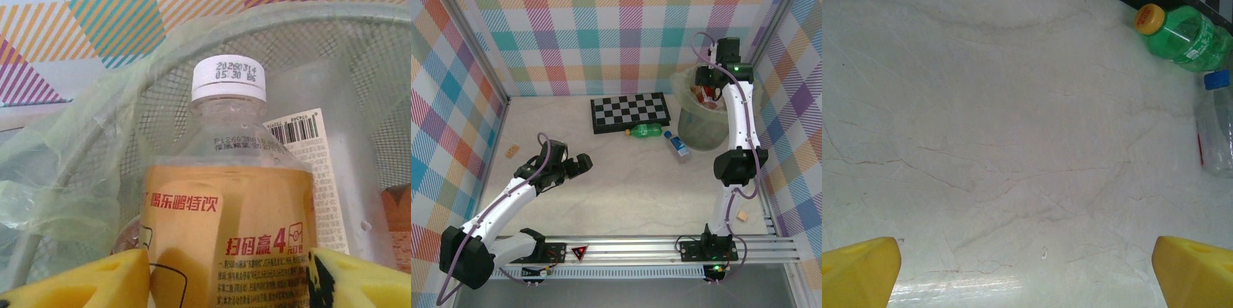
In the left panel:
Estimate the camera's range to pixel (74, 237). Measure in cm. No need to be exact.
13 centimetres
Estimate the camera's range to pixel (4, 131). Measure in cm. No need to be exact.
41 centimetres
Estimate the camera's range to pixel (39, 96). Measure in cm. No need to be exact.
47 centimetres
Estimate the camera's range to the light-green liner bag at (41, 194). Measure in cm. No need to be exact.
12 centimetres
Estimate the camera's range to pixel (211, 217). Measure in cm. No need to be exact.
9 centimetres
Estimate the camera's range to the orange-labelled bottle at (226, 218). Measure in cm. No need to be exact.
9 centimetres
